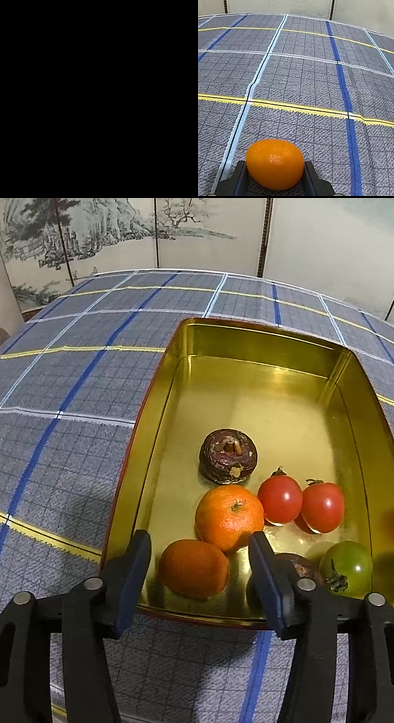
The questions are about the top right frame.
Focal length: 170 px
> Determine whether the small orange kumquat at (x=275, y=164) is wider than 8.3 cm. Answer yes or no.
no
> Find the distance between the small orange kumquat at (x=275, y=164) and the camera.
9.9 cm
